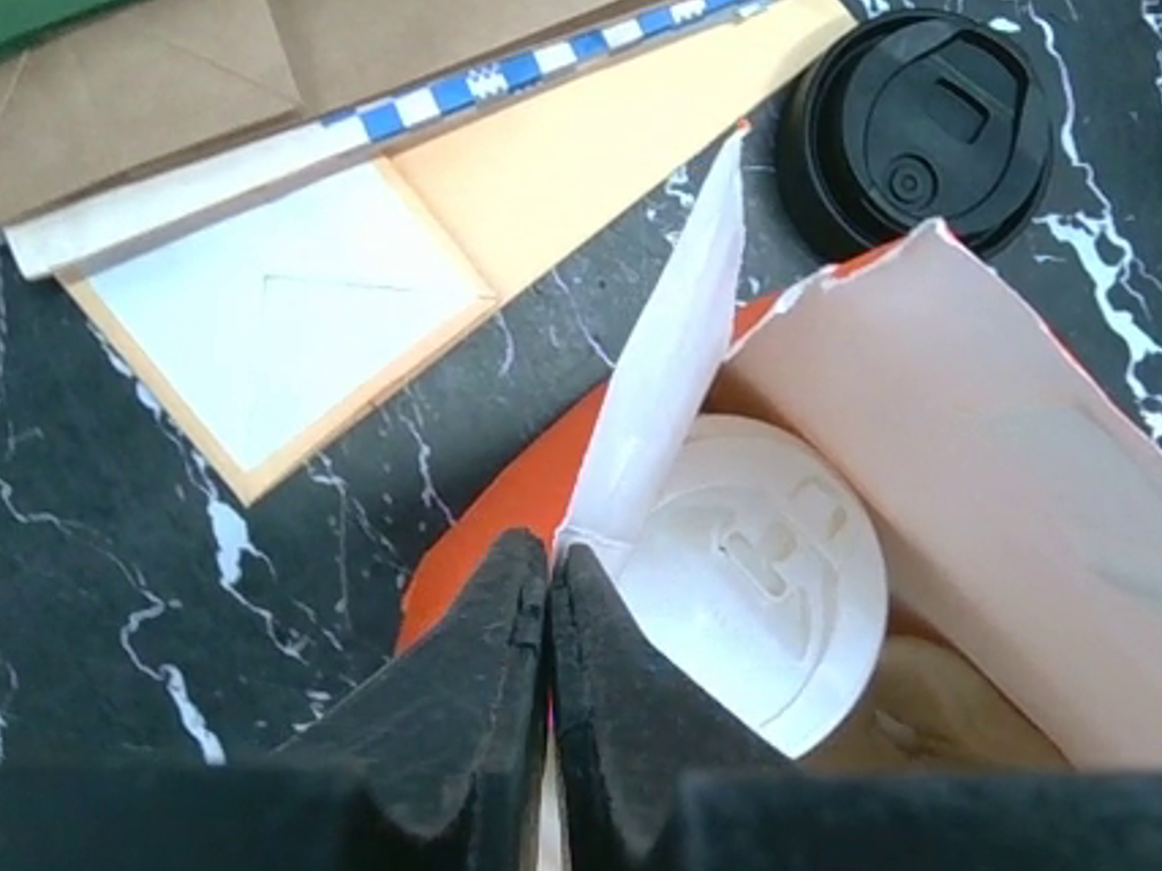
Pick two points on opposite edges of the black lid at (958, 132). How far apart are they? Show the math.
Actual size ≈ 8.9 cm
Opposite edges: (780, 139), (1055, 129)
Size in the image = sqrt((1055 - 780)^2 + (139 - 129)^2) = 275 px
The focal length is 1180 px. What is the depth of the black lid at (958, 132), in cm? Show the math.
Distance = focal length * actual size / size in the image = 1180 * 8.9 / 275 = 38.2 cm
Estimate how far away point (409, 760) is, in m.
0.08
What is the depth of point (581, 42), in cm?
37.3
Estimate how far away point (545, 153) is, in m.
0.40
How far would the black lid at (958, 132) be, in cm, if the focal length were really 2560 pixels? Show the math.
Distance = focal length * actual size / size in the image = 2560 * 8.9 / 275 = 82.9 cm
